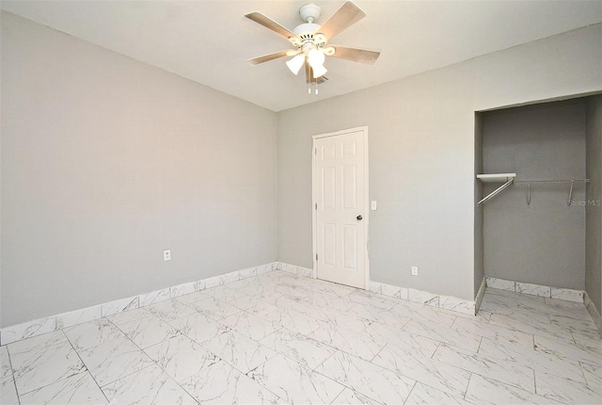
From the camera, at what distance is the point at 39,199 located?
7.75ft

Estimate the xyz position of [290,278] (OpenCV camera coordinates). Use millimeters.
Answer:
(-172, 1206, 4203)

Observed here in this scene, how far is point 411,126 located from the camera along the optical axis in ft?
10.8

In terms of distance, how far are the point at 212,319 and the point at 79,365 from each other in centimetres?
105

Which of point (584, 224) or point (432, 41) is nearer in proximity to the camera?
point (432, 41)

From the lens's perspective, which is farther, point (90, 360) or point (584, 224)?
point (584, 224)

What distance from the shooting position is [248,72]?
10.4 feet

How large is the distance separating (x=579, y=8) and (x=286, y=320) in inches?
145

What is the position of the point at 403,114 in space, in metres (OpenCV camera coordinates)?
(1.30, -1.12, 3.36)

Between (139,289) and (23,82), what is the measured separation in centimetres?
223

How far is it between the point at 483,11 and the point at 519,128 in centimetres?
213

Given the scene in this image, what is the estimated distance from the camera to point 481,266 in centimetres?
356

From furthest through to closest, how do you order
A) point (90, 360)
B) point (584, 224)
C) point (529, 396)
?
point (584, 224) > point (90, 360) > point (529, 396)

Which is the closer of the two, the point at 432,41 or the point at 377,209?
the point at 432,41

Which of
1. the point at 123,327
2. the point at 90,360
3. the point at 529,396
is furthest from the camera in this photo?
the point at 123,327

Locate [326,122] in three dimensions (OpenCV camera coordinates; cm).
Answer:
(40, -122, 406)

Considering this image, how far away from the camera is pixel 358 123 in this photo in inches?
147

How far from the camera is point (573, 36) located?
2398mm

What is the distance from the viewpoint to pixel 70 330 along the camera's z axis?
8.05ft

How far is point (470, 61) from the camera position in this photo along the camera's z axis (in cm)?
288

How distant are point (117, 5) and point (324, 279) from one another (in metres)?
3.87

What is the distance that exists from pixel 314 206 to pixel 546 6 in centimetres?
318

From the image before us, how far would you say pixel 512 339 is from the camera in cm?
234
